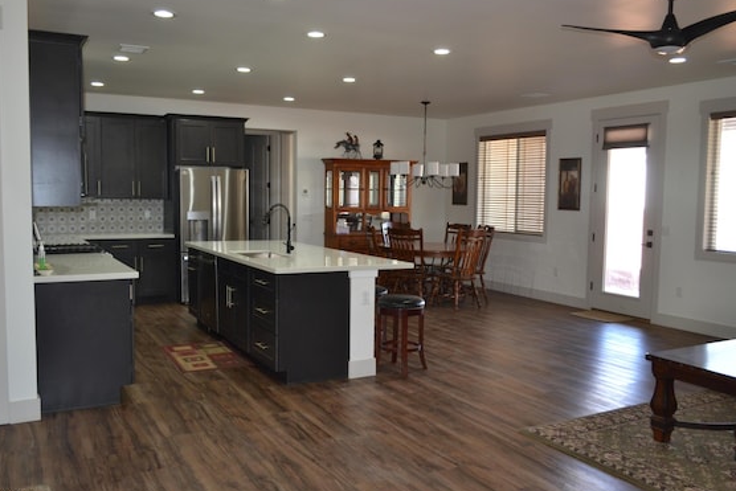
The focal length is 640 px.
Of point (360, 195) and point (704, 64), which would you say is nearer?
point (704, 64)

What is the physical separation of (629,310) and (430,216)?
3.84 metres

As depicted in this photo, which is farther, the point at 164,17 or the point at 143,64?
the point at 143,64

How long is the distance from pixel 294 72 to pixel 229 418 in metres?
3.72

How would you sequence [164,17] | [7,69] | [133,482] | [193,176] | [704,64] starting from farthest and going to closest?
[193,176] > [704,64] > [164,17] > [7,69] > [133,482]

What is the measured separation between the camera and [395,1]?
159 inches

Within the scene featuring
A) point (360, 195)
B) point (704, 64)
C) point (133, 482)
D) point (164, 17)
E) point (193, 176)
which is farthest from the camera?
point (360, 195)

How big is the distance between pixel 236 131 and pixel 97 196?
189cm

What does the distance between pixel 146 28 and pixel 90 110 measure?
12.2ft

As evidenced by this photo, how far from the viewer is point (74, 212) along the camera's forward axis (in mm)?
8021

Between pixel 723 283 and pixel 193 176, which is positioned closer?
pixel 723 283

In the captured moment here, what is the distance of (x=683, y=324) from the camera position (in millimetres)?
6981

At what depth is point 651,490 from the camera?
3138mm

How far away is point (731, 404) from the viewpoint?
176 inches

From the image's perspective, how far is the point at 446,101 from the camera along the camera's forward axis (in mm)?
8391

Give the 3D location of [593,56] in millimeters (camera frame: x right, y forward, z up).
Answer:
(1946, 5553, 1633)

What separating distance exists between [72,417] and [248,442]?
122cm

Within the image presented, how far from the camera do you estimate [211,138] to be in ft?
26.9

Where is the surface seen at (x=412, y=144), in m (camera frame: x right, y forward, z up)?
(0.71, 10.30, 1.61)

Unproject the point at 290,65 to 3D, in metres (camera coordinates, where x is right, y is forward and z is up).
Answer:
(-0.74, 6.12, 1.72)

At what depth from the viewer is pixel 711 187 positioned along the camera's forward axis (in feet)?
21.9

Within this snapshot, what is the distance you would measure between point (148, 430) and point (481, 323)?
4.19 metres

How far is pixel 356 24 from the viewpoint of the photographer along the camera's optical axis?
4.60 meters
